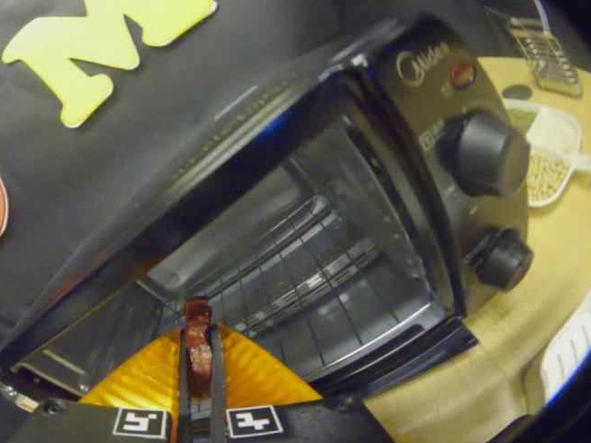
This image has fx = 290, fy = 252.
Give the depth of the spot at pixel 284,263 relative to the camera.
=> The distance from the camera to the spot at pixel 284,263 is 29.0 cm.
How far is the spot at pixel 287,62 away from the spot at pixel 292,34?
=> Going straight from the spot at pixel 287,62 to the spot at pixel 292,34 covers 6.4 cm.
How far off is the open toaster oven located at 338,244 from whoever took this picture?
=> The estimated depth of the open toaster oven located at 338,244 from the camera is 26.7 cm.
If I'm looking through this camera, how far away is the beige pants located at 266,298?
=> I don't see any beige pants in this image.
